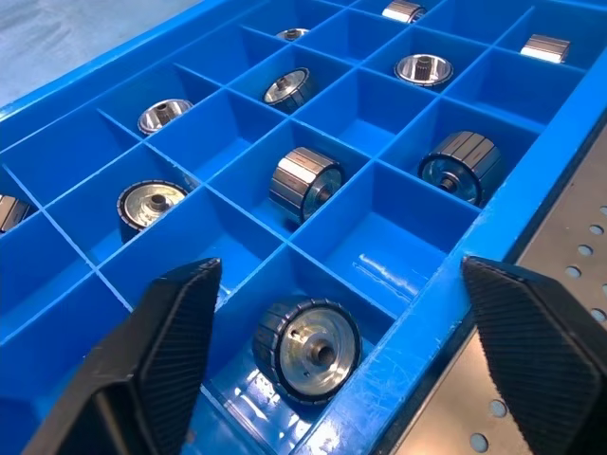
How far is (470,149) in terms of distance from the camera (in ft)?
0.526

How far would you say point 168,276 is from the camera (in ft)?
0.276

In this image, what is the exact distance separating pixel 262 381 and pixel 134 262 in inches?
2.71

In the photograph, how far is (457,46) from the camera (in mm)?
201

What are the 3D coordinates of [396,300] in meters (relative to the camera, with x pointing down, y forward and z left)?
(0.030, 0.160, -0.043)

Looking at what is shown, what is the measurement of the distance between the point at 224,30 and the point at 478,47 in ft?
0.489

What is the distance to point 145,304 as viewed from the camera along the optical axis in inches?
2.88

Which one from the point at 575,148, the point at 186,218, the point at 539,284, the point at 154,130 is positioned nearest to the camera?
the point at 539,284

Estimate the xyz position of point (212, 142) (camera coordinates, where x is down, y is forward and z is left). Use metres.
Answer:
(-0.049, 0.211, 0.048)

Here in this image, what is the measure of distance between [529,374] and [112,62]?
22.2 centimetres

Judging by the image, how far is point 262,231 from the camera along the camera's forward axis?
0.151m

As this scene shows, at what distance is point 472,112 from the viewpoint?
0.170m

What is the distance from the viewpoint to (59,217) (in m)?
0.165

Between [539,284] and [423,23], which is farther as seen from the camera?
[423,23]

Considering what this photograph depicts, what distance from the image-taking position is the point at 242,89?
0.207 meters

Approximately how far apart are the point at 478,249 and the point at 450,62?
0.140 m

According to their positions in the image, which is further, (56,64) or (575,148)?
(56,64)

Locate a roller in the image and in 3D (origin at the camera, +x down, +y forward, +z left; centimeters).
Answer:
[309,349], at (4.3, 13.3, -0.4)
